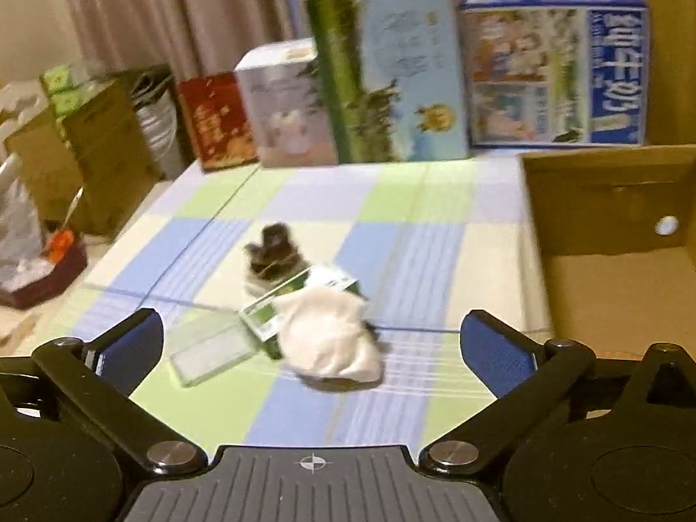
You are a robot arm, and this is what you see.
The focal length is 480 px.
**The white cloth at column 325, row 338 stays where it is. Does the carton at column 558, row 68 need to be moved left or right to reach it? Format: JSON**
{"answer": "left"}

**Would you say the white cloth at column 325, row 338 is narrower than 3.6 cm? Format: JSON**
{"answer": false}

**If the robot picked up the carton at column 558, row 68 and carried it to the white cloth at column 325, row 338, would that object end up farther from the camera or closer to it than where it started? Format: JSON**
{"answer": "closer"}

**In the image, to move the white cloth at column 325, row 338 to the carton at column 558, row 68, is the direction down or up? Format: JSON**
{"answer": "up"}

